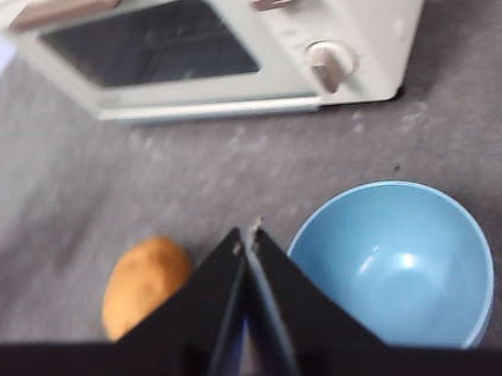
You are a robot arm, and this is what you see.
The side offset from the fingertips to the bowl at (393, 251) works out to 9.7 cm to the right.
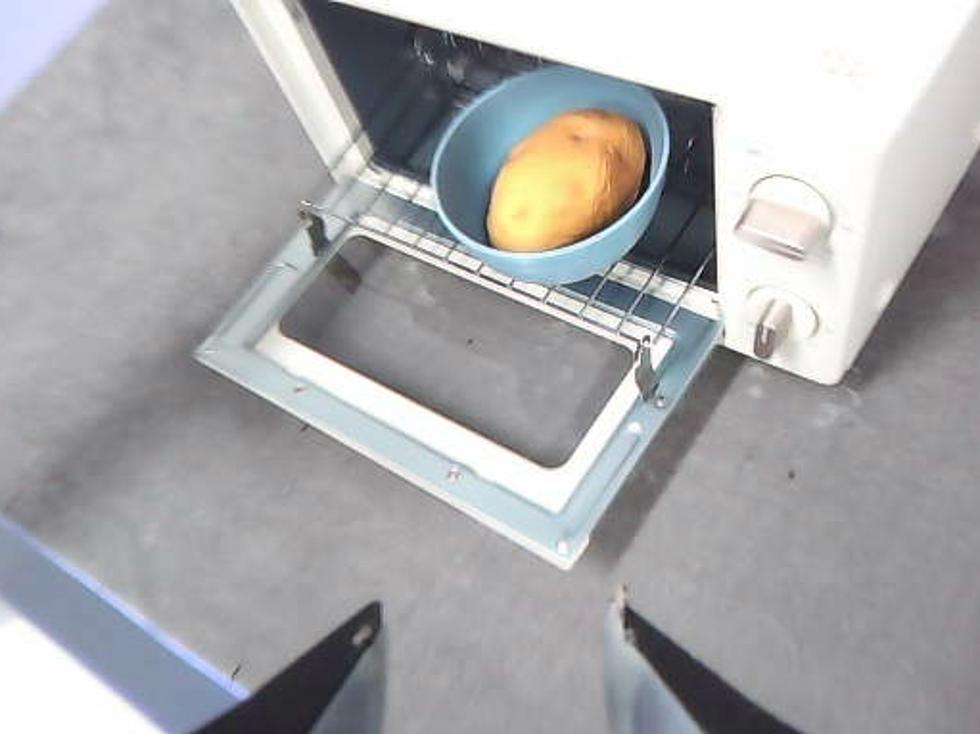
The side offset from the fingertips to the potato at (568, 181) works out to 3.5 cm to the right.
